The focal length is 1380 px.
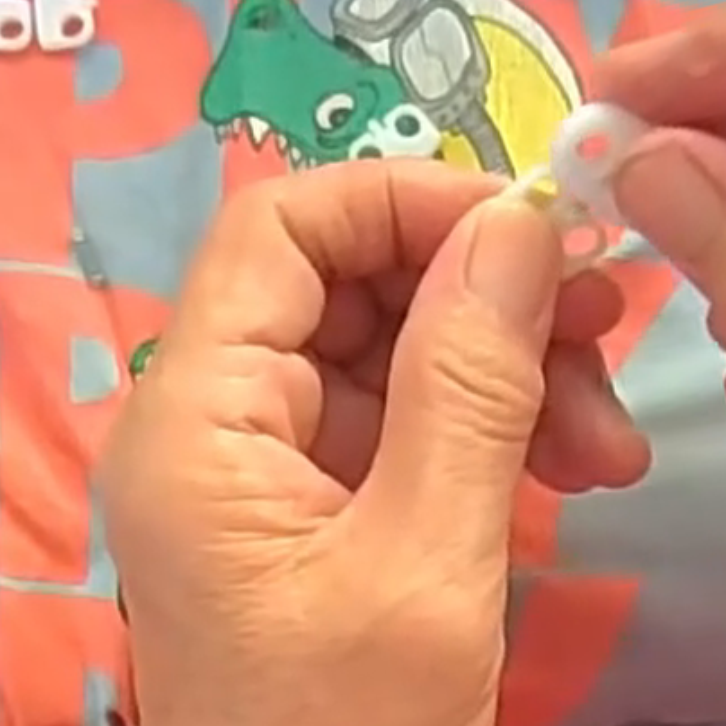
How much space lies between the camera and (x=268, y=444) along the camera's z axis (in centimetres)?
20.4

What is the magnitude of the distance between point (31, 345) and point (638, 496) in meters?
0.120

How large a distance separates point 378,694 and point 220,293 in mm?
65

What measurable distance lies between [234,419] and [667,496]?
101mm

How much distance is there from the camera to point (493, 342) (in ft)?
0.677

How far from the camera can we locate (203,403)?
0.201 m

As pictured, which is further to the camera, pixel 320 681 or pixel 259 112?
pixel 259 112

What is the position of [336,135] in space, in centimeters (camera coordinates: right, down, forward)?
(-0.5, -4.7, 28.6)

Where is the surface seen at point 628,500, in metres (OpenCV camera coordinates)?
(0.051, 0.026, 0.266)

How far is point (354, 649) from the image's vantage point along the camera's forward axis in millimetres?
189

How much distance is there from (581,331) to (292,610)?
0.225 feet

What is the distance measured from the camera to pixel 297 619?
0.192m

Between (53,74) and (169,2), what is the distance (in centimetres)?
2.9

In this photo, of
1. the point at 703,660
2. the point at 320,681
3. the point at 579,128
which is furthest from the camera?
the point at 703,660

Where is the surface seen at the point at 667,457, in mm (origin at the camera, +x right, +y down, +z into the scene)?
(58, 18, 265)

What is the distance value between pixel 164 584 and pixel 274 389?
3.4 cm

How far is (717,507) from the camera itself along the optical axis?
0.263 metres

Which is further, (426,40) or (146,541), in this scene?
(426,40)

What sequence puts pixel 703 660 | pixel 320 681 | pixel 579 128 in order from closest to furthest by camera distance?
pixel 320 681, pixel 579 128, pixel 703 660

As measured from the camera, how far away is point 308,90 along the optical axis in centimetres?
28.6

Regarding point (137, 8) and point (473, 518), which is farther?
point (137, 8)

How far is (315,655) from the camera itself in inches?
7.48

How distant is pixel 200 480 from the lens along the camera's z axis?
0.197 m
